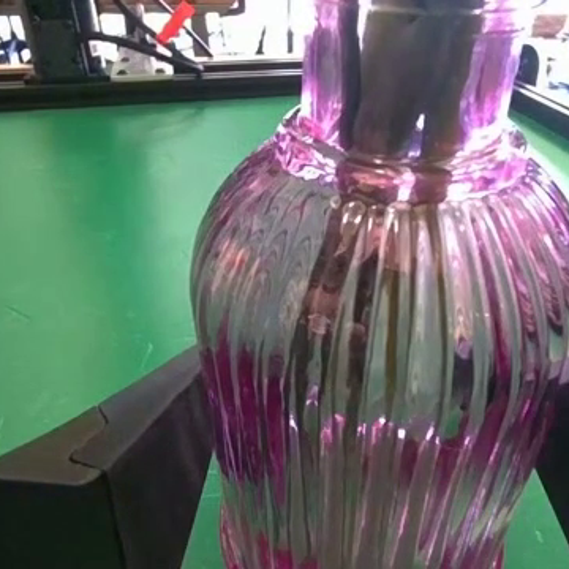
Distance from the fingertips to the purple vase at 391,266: five centimetres.
